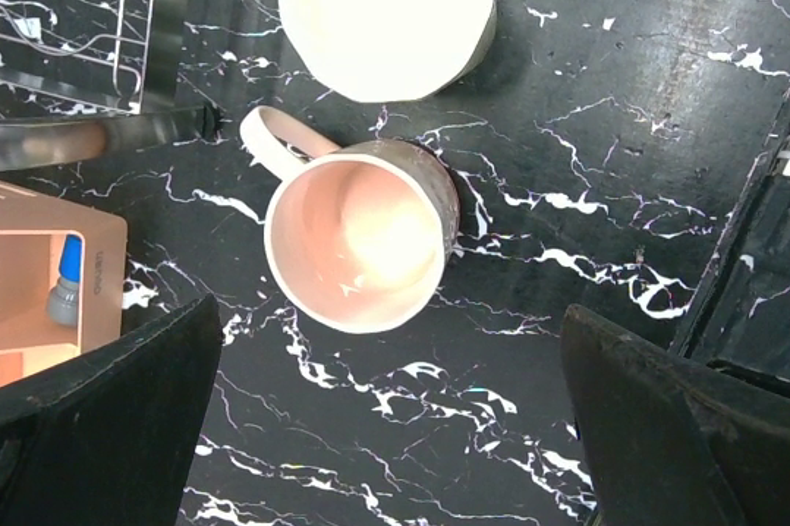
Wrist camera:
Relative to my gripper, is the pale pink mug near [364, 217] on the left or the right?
Confirmed: left.
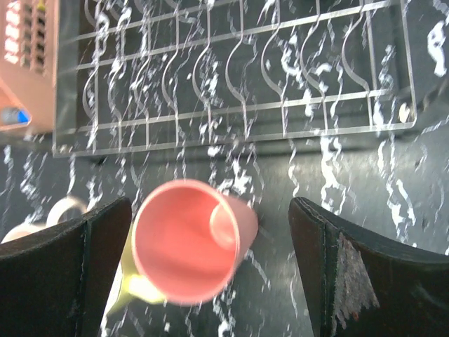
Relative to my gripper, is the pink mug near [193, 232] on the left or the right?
Confirmed: left.
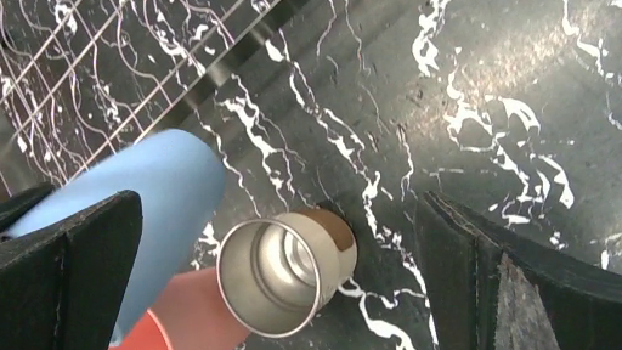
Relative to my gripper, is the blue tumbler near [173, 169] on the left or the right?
Confirmed: left.
